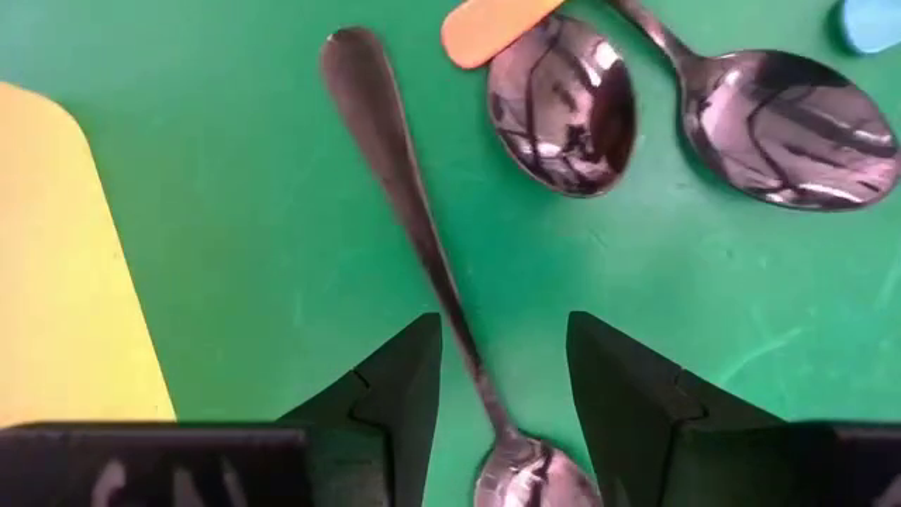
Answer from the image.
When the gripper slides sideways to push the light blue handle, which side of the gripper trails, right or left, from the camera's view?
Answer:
Left
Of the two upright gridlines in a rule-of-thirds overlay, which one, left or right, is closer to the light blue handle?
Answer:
Right
